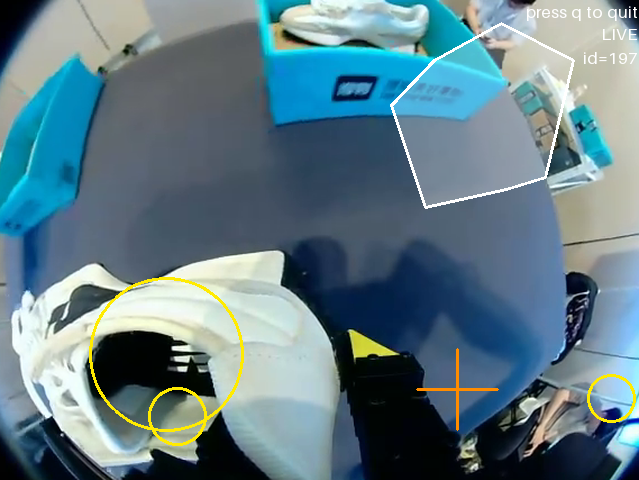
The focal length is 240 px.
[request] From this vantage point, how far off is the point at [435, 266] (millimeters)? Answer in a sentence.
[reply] Judging by eye, the point at [435, 266] is 322 millimeters from the camera.
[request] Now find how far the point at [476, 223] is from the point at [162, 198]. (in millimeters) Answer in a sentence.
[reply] As the crow flies, the point at [162, 198] to the point at [476, 223] is 502 millimeters.
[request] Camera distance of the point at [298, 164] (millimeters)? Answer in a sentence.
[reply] Relative to the camera, the point at [298, 164] sits at a depth of 314 millimeters.
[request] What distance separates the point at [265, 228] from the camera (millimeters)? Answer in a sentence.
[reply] The point at [265, 228] has a depth from the camera of 299 millimeters.
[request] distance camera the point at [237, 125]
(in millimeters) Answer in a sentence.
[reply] In this image, the depth of the point at [237, 125] is roughly 310 millimeters.
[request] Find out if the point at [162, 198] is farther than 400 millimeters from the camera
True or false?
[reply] False.
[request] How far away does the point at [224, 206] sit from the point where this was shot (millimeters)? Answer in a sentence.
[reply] The z-distance from the camera to the point at [224, 206] is 295 millimeters.
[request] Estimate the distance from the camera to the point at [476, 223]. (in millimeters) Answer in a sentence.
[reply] Along the camera's viewing axis, the point at [476, 223] is 342 millimeters out.
